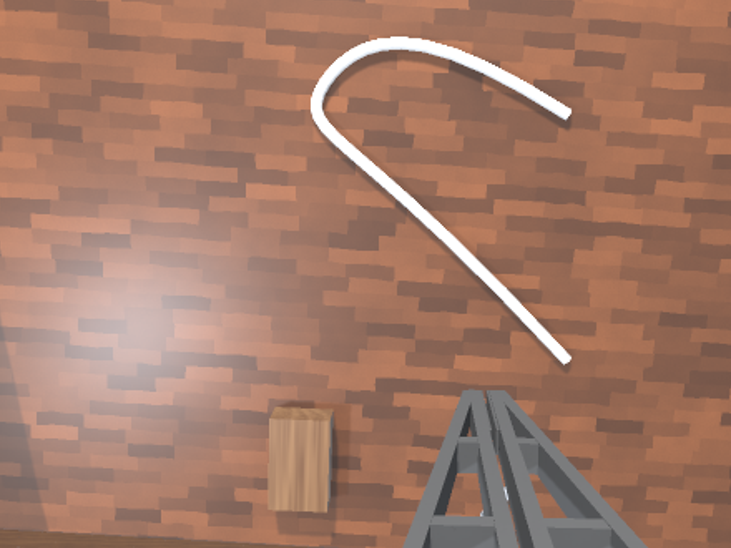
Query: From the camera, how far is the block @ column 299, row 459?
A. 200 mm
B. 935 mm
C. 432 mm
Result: C
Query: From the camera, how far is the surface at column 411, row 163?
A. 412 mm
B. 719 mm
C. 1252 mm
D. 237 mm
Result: A
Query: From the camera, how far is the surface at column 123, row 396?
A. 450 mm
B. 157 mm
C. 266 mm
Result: A
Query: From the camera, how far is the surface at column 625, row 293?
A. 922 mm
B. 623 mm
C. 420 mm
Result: C
